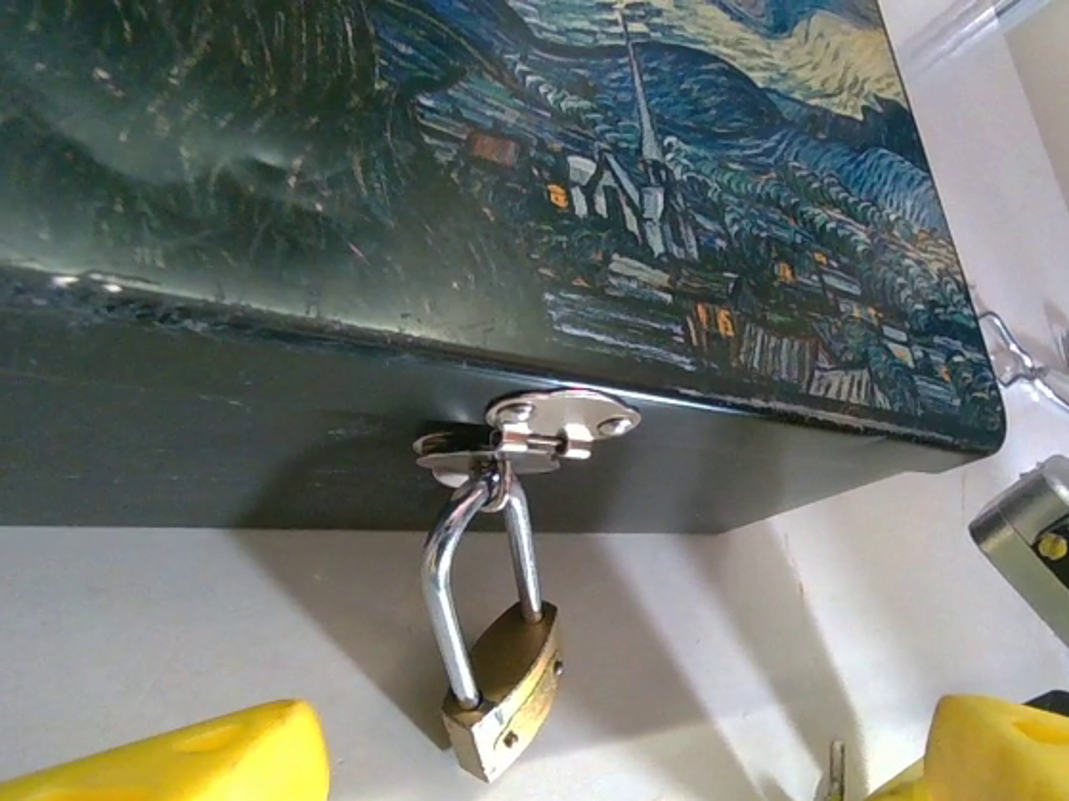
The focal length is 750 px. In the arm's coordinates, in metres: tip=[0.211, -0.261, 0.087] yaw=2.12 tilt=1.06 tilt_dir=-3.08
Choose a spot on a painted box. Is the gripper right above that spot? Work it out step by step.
Painted box: pixel (479, 190)
Going straight down, the gripper lands at: (380, 761)
Gap right in the picture: about -0.032 m (measured in the arm's xy plane; from this camera angle, the point appears right of the landing spot)
Gap up in the picture: about 0.061 m
Picture right, in the arm's axes = (cos(yaw), sin(yaw)) = (cos(2.12), sin(2.12)) = (-0.522, 0.853)
Picture up, in the arm's axes = (-sin(yaw), cos(yaw)) = (-0.853, -0.522)
Move = gap right * picture right + gap up * picture up = -0.032 * (-0.522, 0.853) + 0.061 * (-0.853, -0.522) = (-0.035, -0.059) m
New position = tip + move = (0.211, -0.261) + (-0.035, -0.059) = (0.176, -0.320) m
Distance to move = sqrt((-0.035)^2 + (-0.059)^2) = 0.069 m
Lined up (within 0.02 m)? 0.069 >= 0.02, so no
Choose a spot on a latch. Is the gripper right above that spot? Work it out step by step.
Latch: pixel (536, 429)
Going straight down, the gripper lands at: (380, 761)
Gap right in the picture: about -0.014 m (measured in the arm's xy plane; from this camera angle, the point appears right of the landing spot)
Gap up in the picture: about 0.038 m
Picture right, in the arm's axes = (cos(yaw), sin(yaw)) = (cos(2.12), sin(2.12)) = (-0.522, 0.853)
Picture up, in the arm's axes = (-sin(yaw), cos(yaw)) = (-0.853, -0.522)
Move = gap right * picture right + gap up * picture up = -0.014 * (-0.522, 0.853) + 0.038 * (-0.853, -0.522) = (-0.025, -0.032) m
New position = tip + move = (0.211, -0.261) + (-0.025, -0.032) = (0.186, -0.293) m
Distance to move = sqrt((-0.025)^2 + (-0.032)^2) = 0.041 m
Lined up (within 0.02 m)? 0.041 >= 0.02, so no
